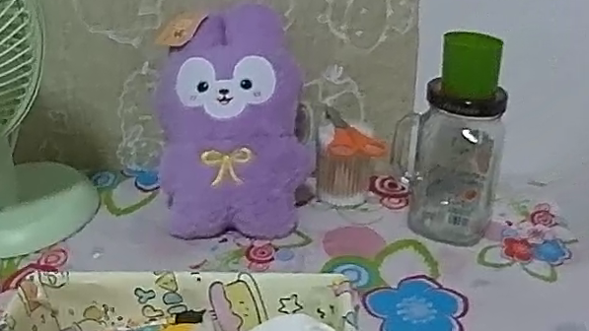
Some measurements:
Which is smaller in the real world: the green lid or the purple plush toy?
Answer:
green lid
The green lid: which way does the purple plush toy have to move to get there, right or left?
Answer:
right
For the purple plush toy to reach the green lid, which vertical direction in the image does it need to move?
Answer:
up
